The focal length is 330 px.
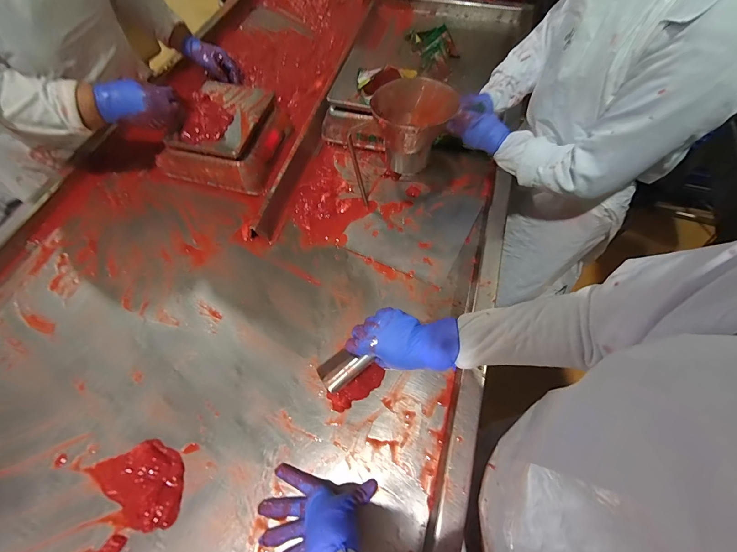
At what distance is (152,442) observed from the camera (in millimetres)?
562

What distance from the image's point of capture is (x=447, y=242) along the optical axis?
27.93 inches

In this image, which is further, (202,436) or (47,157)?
(47,157)

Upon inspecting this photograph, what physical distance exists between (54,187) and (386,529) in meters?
1.015

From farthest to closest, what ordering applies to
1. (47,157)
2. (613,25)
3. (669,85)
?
(47,157)
(613,25)
(669,85)

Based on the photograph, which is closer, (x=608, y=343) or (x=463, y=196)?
(x=608, y=343)

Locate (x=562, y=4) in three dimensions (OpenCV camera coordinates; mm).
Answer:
(375, -524, 637)

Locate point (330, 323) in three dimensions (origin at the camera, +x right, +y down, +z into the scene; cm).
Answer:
(-7.4, 9.2, 64.3)

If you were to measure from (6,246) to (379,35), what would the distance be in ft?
3.746

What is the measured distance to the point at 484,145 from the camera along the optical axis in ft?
2.154

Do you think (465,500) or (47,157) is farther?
(47,157)

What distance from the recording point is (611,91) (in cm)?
50.6

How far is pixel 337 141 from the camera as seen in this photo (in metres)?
0.873

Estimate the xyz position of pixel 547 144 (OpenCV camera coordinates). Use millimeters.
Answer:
(327, -239, 602)

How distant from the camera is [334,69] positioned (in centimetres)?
102.8

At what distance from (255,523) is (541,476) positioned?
18.09 inches

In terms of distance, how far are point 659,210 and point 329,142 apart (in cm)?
134.7

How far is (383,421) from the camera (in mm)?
557

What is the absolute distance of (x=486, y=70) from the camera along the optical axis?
1.271 metres

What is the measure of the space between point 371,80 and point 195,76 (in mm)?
599

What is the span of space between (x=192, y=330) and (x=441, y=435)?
0.511 metres

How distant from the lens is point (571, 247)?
2.584 feet

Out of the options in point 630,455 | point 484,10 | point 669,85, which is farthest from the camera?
point 484,10
